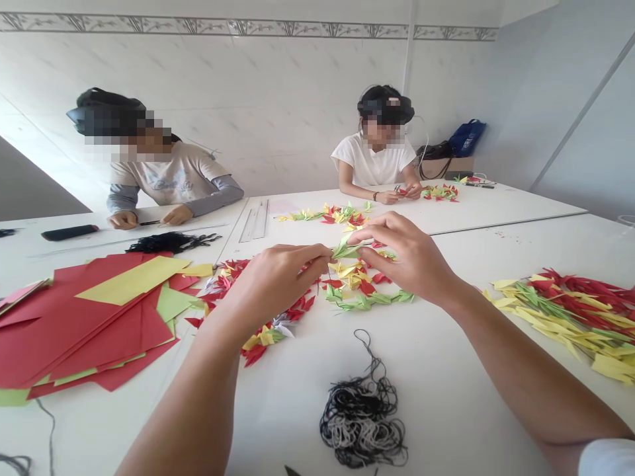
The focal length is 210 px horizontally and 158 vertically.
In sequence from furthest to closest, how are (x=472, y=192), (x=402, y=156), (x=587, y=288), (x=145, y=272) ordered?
(x=402, y=156), (x=472, y=192), (x=145, y=272), (x=587, y=288)

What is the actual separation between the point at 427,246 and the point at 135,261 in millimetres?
728

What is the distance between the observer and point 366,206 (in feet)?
2.652

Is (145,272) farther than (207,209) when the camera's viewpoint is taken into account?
No

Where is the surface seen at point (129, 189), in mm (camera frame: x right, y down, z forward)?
(-814, -283, 1090)

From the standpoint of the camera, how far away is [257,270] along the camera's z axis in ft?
0.703

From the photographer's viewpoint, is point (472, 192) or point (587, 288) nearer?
point (587, 288)

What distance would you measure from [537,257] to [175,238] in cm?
104.6

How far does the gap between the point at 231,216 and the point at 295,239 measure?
1.237ft

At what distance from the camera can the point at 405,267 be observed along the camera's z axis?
0.642 feet

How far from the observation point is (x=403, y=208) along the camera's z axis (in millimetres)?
789

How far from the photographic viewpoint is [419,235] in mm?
198

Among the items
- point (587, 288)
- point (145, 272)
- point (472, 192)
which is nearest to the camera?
point (587, 288)

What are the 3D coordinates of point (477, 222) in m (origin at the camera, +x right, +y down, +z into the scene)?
(0.536, -0.068, 0.621)

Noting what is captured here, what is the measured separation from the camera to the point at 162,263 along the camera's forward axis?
622 millimetres

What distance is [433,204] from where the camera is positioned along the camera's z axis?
789 millimetres

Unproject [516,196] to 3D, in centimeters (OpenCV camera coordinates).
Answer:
(83.3, -22.9, 74.8)

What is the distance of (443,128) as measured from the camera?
1696mm

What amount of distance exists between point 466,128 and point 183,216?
211.1 cm

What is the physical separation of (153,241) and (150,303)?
26.8 centimetres

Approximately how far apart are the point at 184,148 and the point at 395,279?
1130 mm

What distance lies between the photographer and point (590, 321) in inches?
11.14

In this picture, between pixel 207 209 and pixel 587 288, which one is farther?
pixel 207 209
